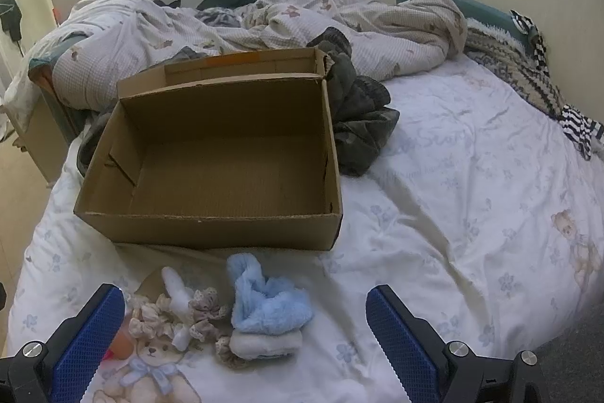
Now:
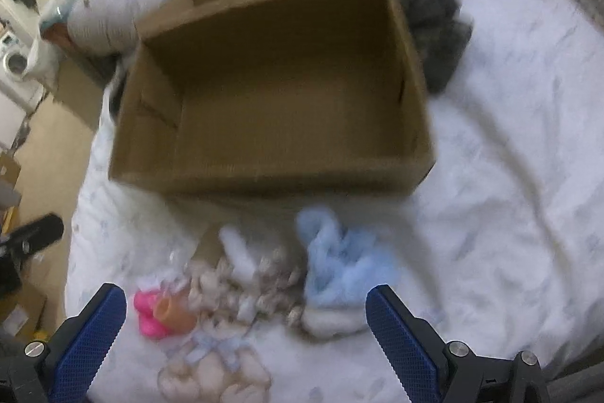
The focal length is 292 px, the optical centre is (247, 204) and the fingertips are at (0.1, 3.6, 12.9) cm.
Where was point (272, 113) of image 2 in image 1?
[217, 180]
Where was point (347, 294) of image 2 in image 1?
[267, 320]
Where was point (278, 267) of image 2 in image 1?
[209, 301]
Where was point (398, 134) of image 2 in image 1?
[321, 204]
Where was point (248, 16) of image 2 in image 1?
[211, 93]
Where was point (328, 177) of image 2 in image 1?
[257, 231]
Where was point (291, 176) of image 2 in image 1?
[226, 224]
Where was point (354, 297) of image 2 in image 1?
[273, 324]
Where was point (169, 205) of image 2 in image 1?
[119, 251]
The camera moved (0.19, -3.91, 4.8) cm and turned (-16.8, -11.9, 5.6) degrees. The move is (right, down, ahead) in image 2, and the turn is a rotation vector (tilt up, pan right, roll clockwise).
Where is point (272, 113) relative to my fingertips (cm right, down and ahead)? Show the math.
Same point in image 1: (217, 180)
Lens distortion: too large to triangulate
Depth: about 32.3 cm
Right of the camera: about 2.9 cm
Down from the camera: about -10.5 cm
Offset = (right, down, depth) - fingertips = (2.9, -10.5, 32.3) - (0.1, 3.6, 12.9) = (2.8, -14.1, 19.4) cm
Is that point where the fingertips would close? no
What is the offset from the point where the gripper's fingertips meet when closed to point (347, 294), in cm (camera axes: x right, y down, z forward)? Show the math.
Same point in image 1: (267, 320)
Lens distortion: small
With the camera's turn undone = (267, 320) rotated by (16.8, 11.9, -5.6) degrees = (333, 226)
Disparity in y = 226 - 294 = -68 px
Pixels from centre = 226 - 204 = 22 px
Depth = (focal length * move down - pixels from centre * move ahead) / disparity = (292 * (-3.91) - 22 * 4.8) / (-68) = (-1141.72 - 105.6) / (-68) = -1247.32 / (-68) = 18.3 cm
Right of the camera: about 6.8 cm
Down from the camera: about 6.1 cm
Offset = (right, down, depth) - fingertips = (6.8, 6.1, 18.3) - (0.1, 3.6, 12.9) = (6.7, 2.5, 5.4) cm
Is that point where the fingertips would close? no
